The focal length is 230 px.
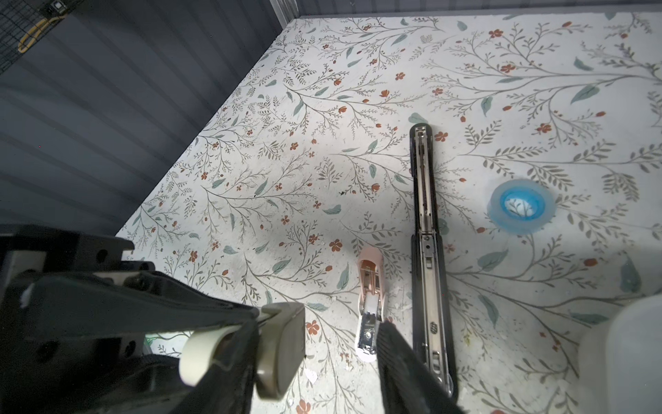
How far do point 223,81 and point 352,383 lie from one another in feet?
2.21

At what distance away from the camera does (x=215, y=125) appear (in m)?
0.56

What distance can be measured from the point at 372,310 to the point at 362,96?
1.075ft

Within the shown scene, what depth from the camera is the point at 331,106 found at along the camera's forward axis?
1.405 ft

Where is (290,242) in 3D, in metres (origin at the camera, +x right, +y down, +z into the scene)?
(-0.041, 0.056, 0.338)

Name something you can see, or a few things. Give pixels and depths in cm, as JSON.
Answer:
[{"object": "black stapler", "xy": [428, 250], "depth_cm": 24.0}]

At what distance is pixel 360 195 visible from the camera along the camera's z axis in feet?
1.08

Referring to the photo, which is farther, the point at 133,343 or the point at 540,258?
the point at 540,258

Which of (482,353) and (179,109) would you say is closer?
(482,353)

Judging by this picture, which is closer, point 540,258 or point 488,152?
point 540,258

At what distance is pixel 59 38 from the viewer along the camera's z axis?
0.39 meters

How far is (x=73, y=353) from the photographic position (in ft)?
0.34

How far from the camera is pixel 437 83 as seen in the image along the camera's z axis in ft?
1.18

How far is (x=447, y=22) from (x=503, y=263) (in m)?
0.40

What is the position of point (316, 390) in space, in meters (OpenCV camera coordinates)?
(-0.002, 0.189, 0.248)

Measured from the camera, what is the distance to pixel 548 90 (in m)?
0.29

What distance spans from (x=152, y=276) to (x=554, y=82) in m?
0.46

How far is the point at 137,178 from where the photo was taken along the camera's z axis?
54.9 centimetres
